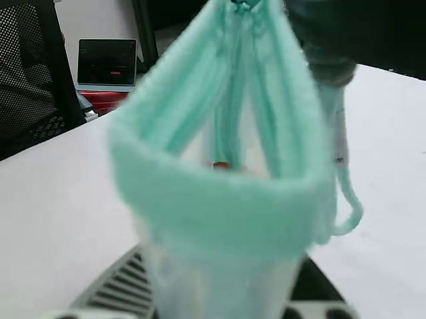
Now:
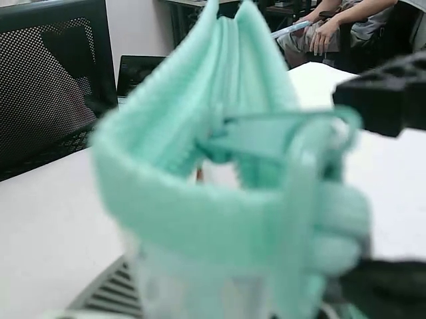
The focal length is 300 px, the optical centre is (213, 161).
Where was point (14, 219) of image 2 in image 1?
out of view
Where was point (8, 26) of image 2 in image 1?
out of view
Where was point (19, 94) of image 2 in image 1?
out of view
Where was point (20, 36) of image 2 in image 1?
out of view
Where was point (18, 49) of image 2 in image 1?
out of view
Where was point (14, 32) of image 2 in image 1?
out of view
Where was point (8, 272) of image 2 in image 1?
out of view
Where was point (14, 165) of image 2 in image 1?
out of view
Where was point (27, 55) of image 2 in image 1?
out of view
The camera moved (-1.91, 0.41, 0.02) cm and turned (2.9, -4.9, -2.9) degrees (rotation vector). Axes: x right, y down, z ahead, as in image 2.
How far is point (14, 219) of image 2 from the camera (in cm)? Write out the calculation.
Same point in image 1: out of view, so can't triangulate
Depth by eye ≈ 31.1 cm
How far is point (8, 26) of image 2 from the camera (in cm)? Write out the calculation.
Same point in image 1: out of view, so can't triangulate
Depth by eye ≈ 44.9 cm
